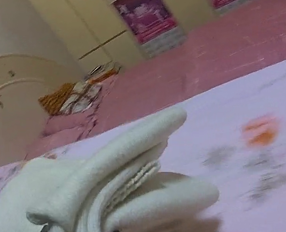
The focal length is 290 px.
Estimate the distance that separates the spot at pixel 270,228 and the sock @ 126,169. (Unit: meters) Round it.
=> 0.16 m
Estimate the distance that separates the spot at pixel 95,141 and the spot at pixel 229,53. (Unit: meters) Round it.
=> 0.95 m
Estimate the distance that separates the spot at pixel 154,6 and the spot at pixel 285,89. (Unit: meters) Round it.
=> 2.22 m
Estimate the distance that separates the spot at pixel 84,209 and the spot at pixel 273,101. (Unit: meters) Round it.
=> 0.33 m
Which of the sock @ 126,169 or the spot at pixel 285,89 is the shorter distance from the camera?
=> the sock @ 126,169
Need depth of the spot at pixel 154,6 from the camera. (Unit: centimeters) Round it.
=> 240 cm
